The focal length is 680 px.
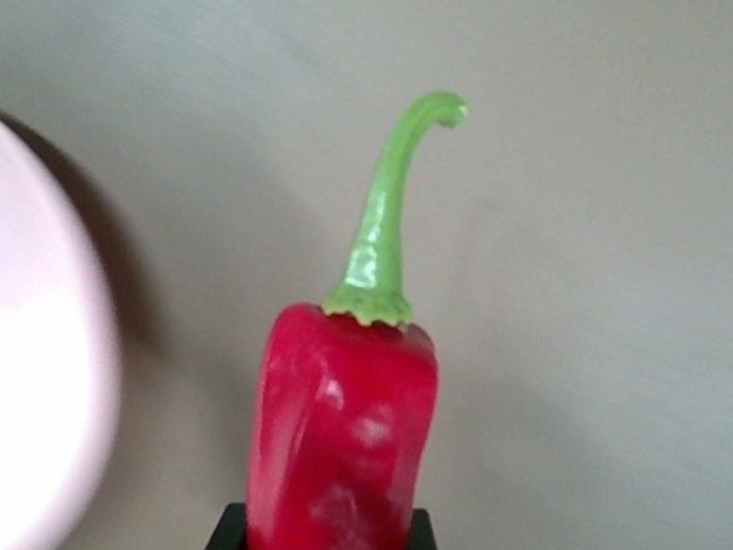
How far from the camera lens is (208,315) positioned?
24.5cm

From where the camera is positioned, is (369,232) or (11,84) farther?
(11,84)

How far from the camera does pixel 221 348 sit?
246 millimetres

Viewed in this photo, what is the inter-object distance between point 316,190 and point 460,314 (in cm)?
6.7

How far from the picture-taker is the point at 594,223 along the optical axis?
0.763 ft

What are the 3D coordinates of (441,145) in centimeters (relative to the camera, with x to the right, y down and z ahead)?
(2.6, -4.4, 23.5)

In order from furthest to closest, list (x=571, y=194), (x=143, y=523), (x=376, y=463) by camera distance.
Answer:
(x=143, y=523) > (x=571, y=194) > (x=376, y=463)

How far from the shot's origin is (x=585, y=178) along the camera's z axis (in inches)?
9.12

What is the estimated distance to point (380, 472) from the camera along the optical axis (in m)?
0.121

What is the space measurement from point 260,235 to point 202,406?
67 mm

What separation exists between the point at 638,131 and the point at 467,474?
0.134m

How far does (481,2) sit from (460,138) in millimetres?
45

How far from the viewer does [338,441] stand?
0.119m

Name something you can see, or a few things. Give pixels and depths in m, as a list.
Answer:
- red chili pepper (335, 482): 0.119 m

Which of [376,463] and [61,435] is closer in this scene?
[376,463]

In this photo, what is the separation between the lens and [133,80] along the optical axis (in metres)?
0.241

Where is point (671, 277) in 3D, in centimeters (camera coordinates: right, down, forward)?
(10.5, 0.1, 23.2)

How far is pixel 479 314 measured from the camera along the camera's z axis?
23.8 cm
